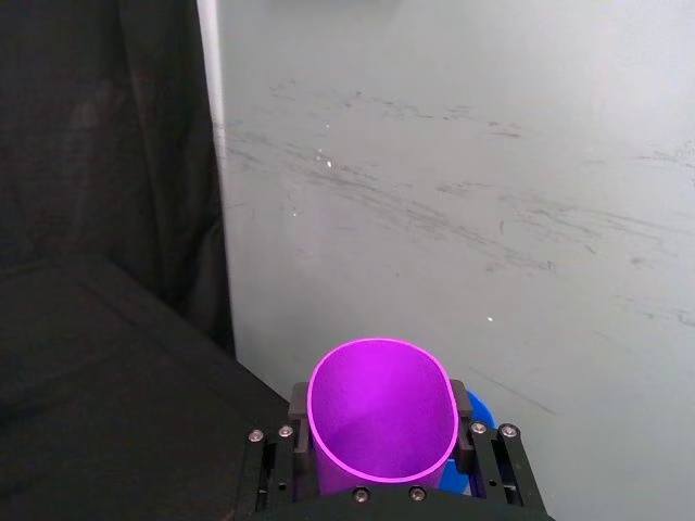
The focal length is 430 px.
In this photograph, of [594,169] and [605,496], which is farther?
[605,496]

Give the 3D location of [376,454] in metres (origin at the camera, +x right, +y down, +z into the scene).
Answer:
(0.012, 0.080, 0.176)

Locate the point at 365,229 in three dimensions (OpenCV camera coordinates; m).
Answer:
(0.030, -0.050, 0.685)

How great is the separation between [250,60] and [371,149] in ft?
1.062

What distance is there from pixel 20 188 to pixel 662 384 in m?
0.902

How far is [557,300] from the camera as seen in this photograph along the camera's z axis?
49.8 cm

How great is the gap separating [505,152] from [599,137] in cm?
9.9

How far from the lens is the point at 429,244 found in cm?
60.5

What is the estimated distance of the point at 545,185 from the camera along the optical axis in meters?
0.473

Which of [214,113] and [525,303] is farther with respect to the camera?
[214,113]

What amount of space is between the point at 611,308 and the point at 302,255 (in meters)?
0.522

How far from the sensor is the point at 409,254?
63.4 cm

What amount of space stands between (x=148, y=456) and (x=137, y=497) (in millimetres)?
41

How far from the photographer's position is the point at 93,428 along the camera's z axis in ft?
1.364

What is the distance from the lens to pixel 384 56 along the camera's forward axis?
1.877 ft

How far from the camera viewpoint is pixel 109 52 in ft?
2.193

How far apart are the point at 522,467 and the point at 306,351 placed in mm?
796

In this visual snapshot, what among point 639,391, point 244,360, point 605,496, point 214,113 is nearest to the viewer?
point 639,391

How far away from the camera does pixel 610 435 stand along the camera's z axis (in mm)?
499

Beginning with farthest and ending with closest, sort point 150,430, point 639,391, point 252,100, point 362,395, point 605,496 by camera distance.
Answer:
point 252,100 > point 605,496 > point 639,391 > point 150,430 > point 362,395

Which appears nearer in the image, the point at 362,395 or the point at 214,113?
the point at 362,395

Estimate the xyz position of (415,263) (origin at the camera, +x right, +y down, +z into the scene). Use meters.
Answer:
(0.101, 0.003, 0.632)

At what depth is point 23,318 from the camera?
1.846 ft
